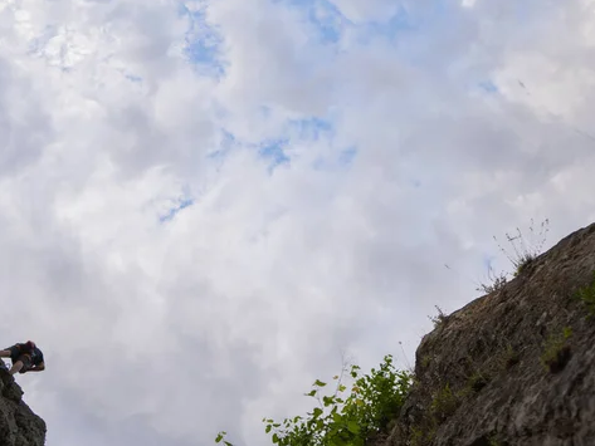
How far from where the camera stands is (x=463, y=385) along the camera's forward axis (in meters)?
9.73

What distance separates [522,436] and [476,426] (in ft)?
3.83

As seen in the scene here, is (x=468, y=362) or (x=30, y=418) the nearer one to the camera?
(x=468, y=362)

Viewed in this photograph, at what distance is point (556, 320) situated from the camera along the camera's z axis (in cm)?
787

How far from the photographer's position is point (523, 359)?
8063 millimetres

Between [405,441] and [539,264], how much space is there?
11.0ft

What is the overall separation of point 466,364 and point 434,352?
1.72 m

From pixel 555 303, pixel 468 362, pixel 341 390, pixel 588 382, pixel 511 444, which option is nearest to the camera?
pixel 588 382

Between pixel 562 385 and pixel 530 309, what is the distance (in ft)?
9.86

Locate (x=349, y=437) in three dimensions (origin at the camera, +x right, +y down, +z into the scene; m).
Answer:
(0.82, 3.40, 11.07)

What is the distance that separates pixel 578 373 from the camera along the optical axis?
5.99 meters

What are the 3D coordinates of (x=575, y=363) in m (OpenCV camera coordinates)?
(2.48, 1.26, 6.20)

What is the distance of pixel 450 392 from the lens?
31.4ft

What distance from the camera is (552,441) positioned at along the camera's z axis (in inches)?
235

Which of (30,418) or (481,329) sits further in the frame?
(30,418)

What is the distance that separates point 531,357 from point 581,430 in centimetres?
234

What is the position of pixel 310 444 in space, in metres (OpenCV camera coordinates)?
(0.20, 3.41, 10.83)

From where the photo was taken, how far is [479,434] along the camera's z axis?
24.5 ft

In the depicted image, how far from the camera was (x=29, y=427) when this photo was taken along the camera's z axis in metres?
13.4

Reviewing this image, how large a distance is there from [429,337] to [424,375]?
1.09 meters

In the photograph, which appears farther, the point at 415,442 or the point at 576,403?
the point at 415,442

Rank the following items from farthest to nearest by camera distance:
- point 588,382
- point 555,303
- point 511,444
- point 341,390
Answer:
point 341,390 > point 555,303 > point 511,444 > point 588,382

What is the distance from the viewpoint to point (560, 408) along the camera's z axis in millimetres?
6043
